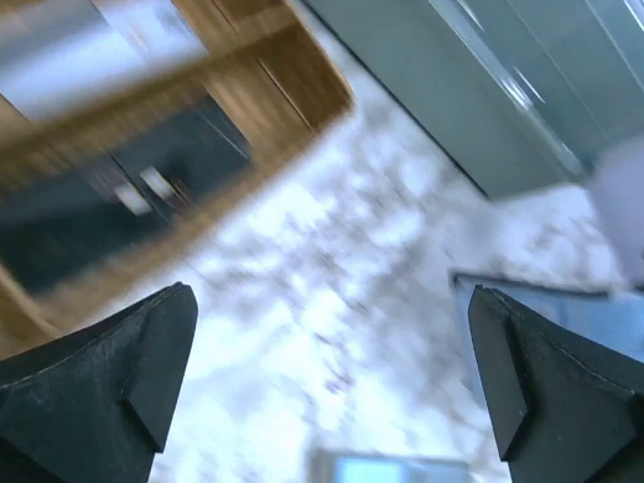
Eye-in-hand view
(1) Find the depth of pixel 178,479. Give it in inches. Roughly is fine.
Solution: It's about 11 inches away.
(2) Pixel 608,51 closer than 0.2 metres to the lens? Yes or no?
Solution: No
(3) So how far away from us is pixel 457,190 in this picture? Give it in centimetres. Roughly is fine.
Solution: 51 centimetres, roughly.
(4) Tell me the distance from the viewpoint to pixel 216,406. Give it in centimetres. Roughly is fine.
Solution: It's about 29 centimetres away.
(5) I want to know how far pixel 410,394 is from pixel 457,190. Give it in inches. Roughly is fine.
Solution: Roughly 9 inches in a straight line.
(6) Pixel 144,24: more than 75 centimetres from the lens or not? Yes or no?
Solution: No
